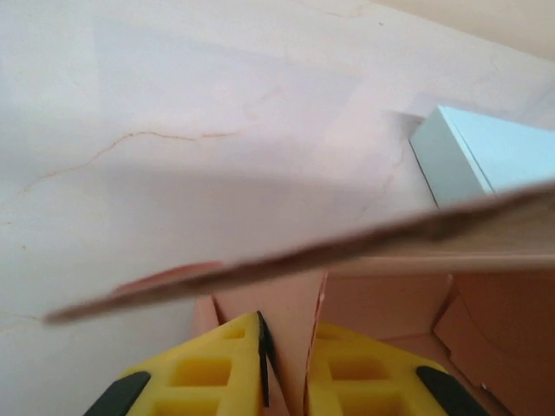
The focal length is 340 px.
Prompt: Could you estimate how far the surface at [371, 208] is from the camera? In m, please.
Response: Roughly 0.242 meters from the viewpoint.

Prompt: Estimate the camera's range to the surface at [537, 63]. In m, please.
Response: Estimated at 0.554 meters.

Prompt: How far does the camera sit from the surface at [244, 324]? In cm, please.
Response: Close to 8.4 centimeters.

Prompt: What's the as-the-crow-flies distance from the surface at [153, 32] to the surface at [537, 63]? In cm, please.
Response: I get 60.6 centimeters.

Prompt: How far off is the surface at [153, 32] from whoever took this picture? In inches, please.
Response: Roughly 10.4 inches.

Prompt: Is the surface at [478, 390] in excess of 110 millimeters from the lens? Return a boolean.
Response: True

